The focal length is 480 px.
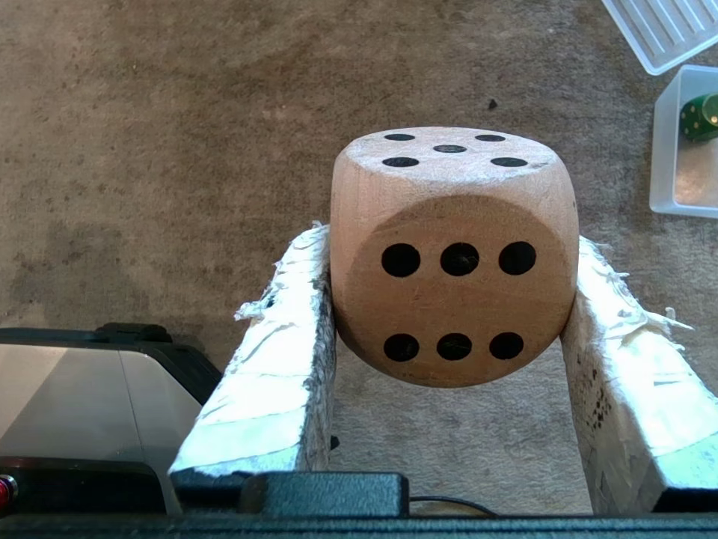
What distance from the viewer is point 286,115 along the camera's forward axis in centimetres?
68.8

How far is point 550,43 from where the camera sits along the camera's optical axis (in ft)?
2.150

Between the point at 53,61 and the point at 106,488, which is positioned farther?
the point at 53,61

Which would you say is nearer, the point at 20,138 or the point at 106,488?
the point at 106,488

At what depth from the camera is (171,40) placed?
0.714 m

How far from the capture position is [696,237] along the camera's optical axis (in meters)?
0.616

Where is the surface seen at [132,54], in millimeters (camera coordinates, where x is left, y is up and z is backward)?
(319, 305, -718)

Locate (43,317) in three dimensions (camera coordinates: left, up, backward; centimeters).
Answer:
(43.0, -6.6, -70.4)

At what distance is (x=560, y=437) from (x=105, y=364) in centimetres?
53.7

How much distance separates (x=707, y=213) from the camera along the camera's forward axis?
605mm

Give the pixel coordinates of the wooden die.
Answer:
(452, 254)

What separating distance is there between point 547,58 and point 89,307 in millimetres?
723

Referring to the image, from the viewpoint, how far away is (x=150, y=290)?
27.21 inches

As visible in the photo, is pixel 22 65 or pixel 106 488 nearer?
pixel 106 488

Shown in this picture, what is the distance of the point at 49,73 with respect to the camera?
2.391 feet

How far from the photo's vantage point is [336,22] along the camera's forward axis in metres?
0.690

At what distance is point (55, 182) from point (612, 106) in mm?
784

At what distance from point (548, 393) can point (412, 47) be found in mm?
513
